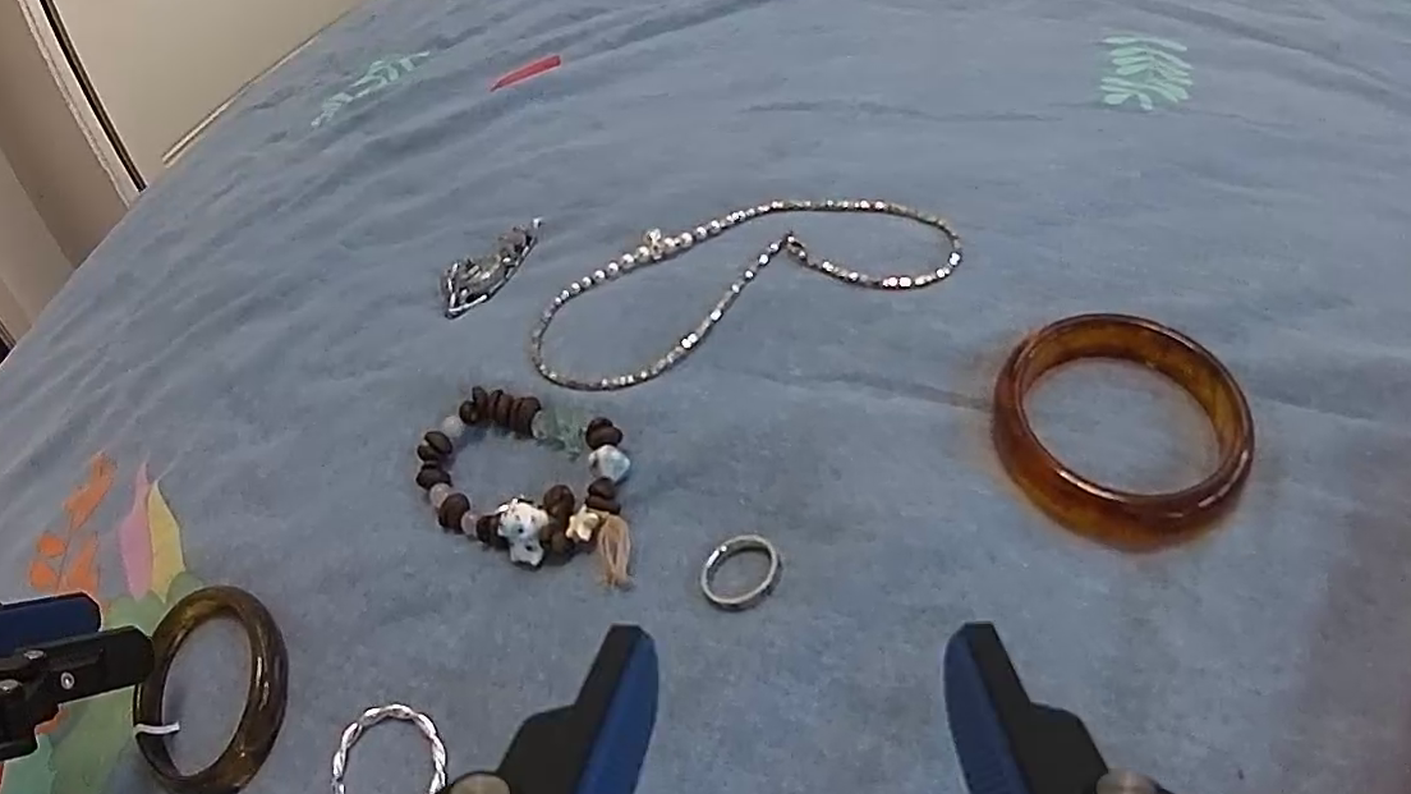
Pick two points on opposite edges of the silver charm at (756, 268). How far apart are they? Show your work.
Real size ≈ 14.8 cm
Opposite edges: (530, 346), (924, 212)
Size in pixels = √((924 − 530)² + (346 − 212)²) = 416 px
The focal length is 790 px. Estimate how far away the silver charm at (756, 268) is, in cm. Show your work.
Distance from the camera = focal length × real size ÷ size in pixels = 790 × 14.8 ÷ 416 = 28.1 cm
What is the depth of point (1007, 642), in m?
0.17
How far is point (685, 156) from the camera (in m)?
0.32
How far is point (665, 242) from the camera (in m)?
0.28
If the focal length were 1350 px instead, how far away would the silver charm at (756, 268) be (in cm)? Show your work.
Distance from the camera = focal length × real size ÷ size in pixels = 1350 × 14.8 ÷ 416 = 48.0 cm
